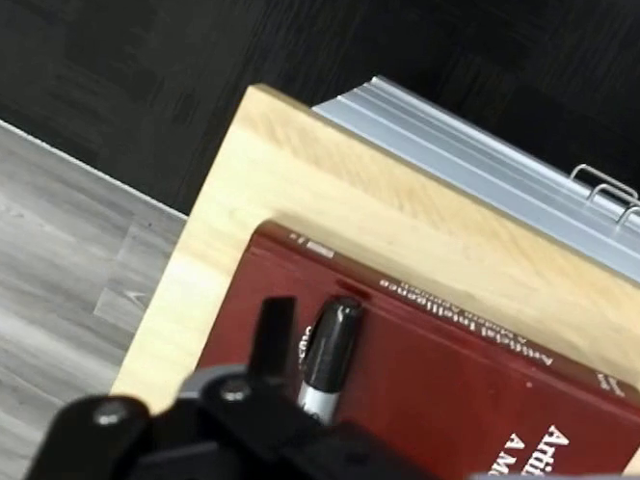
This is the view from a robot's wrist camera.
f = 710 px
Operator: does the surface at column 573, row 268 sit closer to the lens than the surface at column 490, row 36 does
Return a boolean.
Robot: True
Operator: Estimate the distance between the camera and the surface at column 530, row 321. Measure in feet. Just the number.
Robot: 1.3
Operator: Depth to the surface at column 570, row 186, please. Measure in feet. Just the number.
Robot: 3.3
